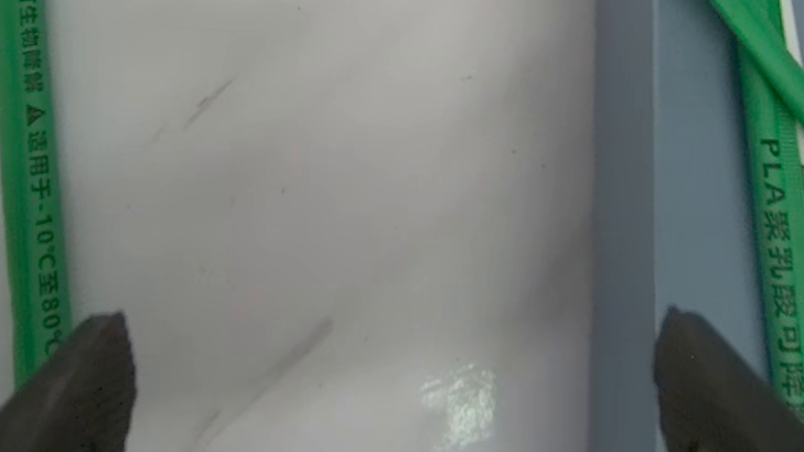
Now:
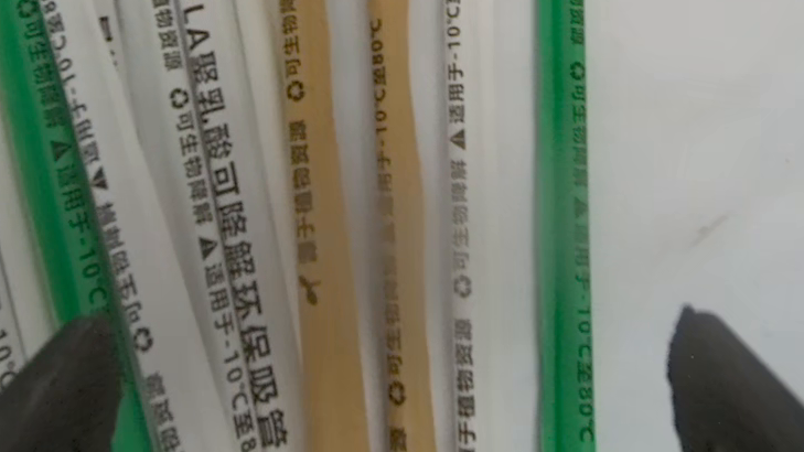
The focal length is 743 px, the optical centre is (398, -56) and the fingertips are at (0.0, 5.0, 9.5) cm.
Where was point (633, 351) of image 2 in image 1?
[131, 244]
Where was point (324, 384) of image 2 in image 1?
out of view
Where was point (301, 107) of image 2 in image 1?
out of view
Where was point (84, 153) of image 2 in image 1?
out of view
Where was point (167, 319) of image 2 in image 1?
out of view
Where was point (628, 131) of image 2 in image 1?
[109, 19]
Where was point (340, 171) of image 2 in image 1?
out of view
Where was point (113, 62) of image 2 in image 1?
out of view
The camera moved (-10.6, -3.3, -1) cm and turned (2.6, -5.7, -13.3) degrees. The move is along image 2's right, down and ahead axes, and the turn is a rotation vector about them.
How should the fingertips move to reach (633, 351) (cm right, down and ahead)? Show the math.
In image 1: (131, 244)
Lens distortion: small
Corrected for the turn = (131, 244) rotated by (-2.6, 5.7, 13.3) degrees = (144, 212)
Disparity in x = 144 - 633 = -489 px
Pixels from centre = 144 - 398 = -254 px
Depth = (focal length * move right - pixels from centre * move ahead) / disparity = (743 * (-10.6) - (-254) * (-1)) / (-489) = (-7875.8 - 254) / (-489) = -8129.8 / (-489) = 16.6 cm
Right of the camera: about 5.3 cm
Down from the camera: about 8.5 cm
Offset = (right, down, depth) - fingertips = (5.3, 8.5, 16.6) - (0.0, 5.0, 9.5) = (5.3, 3.5, 7.1) cm
Would the fingertips close on that exact spot? no
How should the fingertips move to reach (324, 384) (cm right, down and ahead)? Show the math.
In image 1: out of view, so can't triangulate
Depth: about 14.4 cm
Right of the camera: about -1.4 cm
Down from the camera: about 8.0 cm
Offset = (right, down, depth) - fingertips = (-1.4, 8.0, 14.4) - (0.0, 5.0, 9.5) = (-1.4, 3.0, 4.9) cm
Would the fingertips close on that exact spot? no
